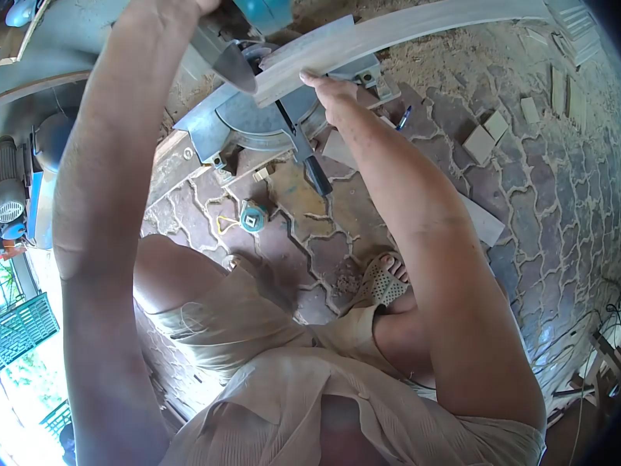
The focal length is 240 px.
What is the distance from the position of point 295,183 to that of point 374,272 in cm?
29.5

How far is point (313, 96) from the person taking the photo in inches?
16.34

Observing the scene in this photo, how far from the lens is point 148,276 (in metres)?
0.282

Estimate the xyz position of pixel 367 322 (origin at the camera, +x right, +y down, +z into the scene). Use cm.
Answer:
(9.1, 13.9, 35.0)

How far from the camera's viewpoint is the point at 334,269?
627mm

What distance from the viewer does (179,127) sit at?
0.445 meters

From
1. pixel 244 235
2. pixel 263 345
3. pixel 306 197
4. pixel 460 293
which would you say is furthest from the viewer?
pixel 244 235

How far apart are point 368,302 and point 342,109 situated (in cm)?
42.5

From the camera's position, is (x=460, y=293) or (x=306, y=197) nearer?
(x=460, y=293)

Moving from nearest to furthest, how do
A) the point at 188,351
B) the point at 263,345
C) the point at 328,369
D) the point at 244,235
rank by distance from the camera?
the point at 328,369 → the point at 188,351 → the point at 263,345 → the point at 244,235

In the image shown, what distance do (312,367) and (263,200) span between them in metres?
0.450

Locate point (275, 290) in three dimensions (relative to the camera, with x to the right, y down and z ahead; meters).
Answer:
(-0.102, 0.167, 0.683)

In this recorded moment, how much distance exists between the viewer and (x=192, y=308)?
31.0 cm

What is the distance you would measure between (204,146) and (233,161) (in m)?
0.098

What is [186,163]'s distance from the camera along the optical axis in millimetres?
515

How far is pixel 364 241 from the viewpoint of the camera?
598mm

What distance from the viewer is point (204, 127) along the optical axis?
48.0 cm

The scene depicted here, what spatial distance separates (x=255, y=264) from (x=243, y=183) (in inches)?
9.06

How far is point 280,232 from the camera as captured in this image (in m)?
0.628

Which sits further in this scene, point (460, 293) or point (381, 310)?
point (381, 310)

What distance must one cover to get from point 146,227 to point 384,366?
86.7cm

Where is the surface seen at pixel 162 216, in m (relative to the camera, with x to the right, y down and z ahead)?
(-0.508, -0.056, 0.711)
